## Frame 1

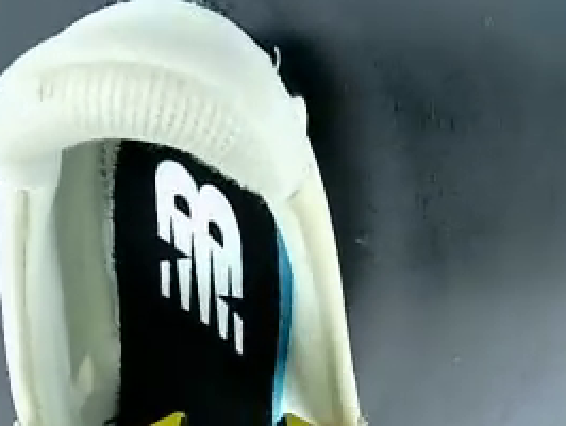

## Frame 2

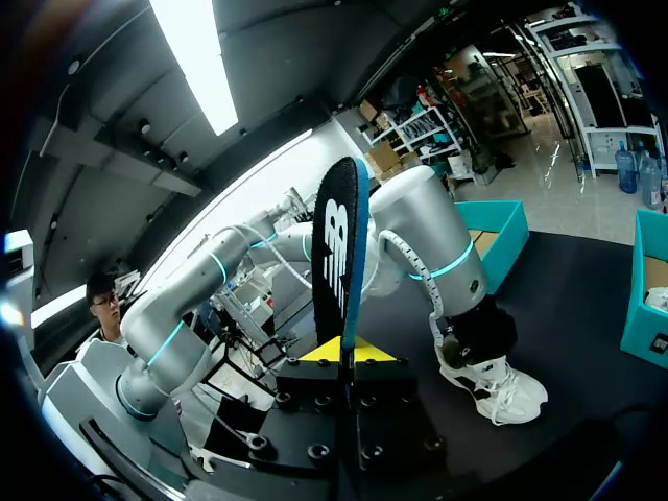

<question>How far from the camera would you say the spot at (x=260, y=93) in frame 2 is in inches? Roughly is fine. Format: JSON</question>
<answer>{"answer_in": 113}</answer>
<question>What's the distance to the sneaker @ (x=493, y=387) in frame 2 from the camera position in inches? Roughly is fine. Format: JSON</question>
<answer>{"answer_in": 10}</answer>
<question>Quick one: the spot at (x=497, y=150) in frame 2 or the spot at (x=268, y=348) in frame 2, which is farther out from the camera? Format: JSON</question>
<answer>{"answer": "spot at (x=497, y=150) in frame 2"}</answer>
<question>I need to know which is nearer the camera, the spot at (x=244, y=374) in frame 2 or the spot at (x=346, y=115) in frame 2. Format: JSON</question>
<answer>{"answer": "spot at (x=244, y=374) in frame 2"}</answer>
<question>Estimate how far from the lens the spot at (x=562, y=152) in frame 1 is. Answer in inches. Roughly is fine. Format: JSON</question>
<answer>{"answer_in": 8}</answer>
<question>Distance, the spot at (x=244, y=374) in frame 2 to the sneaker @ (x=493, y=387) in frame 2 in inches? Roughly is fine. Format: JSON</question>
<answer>{"answer_in": 74}</answer>
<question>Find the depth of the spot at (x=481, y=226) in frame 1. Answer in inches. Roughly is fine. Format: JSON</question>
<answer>{"answer_in": 7}</answer>
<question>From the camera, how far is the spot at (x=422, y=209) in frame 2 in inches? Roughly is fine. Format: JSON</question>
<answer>{"answer_in": 9}</answer>
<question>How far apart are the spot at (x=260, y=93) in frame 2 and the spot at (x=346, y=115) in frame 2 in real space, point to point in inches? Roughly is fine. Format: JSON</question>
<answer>{"answer_in": 90}</answer>
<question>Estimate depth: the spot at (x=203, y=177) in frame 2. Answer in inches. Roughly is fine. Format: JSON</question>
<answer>{"answer_in": 152}</answer>
